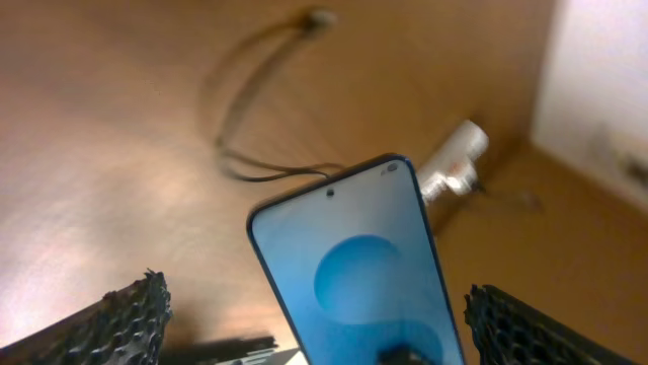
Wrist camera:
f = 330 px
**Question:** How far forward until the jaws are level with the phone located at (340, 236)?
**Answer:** 1.9 in.

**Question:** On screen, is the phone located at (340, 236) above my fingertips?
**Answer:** Yes.

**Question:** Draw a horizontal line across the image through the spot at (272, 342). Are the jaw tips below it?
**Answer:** No.

